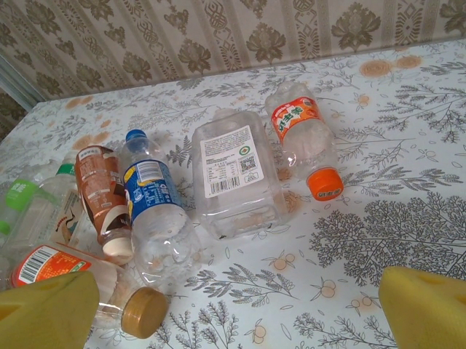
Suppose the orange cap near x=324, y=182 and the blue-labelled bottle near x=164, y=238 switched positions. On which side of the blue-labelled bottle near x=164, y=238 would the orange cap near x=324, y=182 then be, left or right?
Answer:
left
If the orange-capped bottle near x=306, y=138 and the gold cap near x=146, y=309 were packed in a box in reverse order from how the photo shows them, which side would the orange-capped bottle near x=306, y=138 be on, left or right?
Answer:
left
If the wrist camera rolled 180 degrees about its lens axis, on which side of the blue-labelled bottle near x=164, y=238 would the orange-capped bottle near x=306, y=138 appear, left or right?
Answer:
left
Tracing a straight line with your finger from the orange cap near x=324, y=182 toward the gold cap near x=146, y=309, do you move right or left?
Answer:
left
